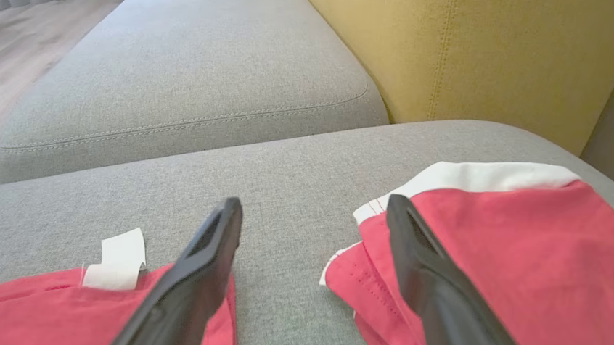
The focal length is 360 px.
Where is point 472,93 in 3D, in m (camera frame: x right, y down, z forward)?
(0.211, -0.101, 0.454)

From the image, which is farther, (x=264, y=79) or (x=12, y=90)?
(x=12, y=90)

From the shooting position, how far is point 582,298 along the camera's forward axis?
0.506ft

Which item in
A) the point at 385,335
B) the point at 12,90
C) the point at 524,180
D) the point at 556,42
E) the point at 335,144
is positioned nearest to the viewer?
the point at 385,335

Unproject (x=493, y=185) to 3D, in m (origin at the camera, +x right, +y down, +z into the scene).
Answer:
(0.108, 0.007, 0.207)

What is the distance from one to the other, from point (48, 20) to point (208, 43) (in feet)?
8.564

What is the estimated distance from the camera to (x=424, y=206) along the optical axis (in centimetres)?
18.8

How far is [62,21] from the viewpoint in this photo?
239.0 cm

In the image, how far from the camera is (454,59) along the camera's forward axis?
1.422 ft

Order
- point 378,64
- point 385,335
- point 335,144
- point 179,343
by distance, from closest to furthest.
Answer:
point 179,343
point 385,335
point 335,144
point 378,64

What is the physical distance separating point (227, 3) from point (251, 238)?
762mm

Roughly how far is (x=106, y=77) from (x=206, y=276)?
0.539 m

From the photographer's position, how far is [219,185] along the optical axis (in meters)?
0.281

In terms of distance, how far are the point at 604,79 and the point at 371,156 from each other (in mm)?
392

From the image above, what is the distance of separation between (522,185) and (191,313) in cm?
20.2

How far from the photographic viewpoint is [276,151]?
0.332m

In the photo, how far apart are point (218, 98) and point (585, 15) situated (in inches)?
17.89

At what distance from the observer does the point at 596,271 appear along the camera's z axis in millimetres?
168

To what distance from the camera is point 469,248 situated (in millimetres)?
170

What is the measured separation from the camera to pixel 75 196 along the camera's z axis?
28.4cm

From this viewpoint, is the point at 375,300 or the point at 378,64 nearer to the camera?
the point at 375,300

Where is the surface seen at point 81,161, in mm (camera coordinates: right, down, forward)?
(-281, -13, 444)

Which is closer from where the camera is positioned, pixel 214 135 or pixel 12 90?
pixel 214 135
